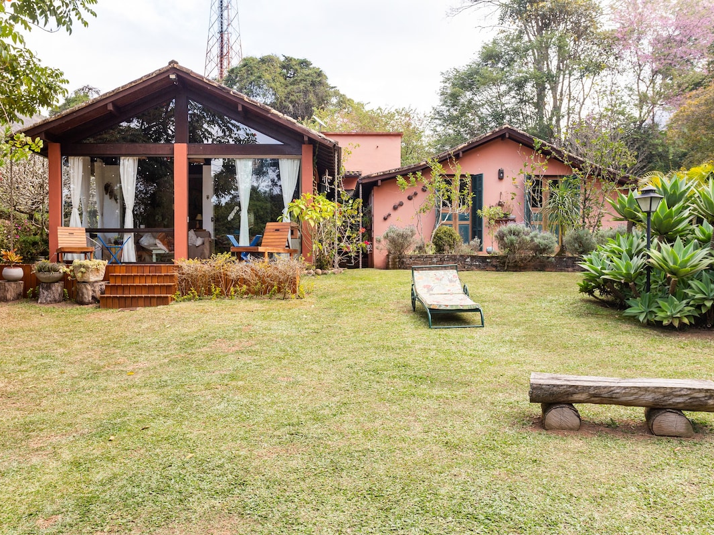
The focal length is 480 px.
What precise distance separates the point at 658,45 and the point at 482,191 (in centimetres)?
1344

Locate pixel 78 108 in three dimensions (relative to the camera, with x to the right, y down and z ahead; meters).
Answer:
(-5.75, -3.29, 9.85)

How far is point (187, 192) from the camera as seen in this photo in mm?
10467

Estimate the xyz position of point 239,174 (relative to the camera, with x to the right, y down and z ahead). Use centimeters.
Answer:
(-269, -212, 1102)

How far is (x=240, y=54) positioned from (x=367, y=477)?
39800 millimetres

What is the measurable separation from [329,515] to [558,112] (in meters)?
26.2

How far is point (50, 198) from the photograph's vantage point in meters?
10.2

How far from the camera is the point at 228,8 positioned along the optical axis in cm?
3742

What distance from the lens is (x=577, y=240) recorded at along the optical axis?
1321 centimetres

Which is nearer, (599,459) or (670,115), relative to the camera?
(599,459)

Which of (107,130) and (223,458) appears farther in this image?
(107,130)

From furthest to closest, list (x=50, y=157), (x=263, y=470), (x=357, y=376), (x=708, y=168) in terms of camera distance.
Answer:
1. (x=708, y=168)
2. (x=50, y=157)
3. (x=357, y=376)
4. (x=263, y=470)

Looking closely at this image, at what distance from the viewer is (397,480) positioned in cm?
267

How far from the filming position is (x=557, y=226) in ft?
49.9

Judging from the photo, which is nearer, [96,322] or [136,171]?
[96,322]

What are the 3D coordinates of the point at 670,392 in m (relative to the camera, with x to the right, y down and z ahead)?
(2.01, 0.81, 3.14)

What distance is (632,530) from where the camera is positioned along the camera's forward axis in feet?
7.30

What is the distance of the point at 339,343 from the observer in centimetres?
578

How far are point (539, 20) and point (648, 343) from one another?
24759 millimetres

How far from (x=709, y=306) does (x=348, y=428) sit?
206 inches

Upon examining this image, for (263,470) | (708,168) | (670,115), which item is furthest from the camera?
(670,115)

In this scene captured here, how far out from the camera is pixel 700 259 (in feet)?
20.9

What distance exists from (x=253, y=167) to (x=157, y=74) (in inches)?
106
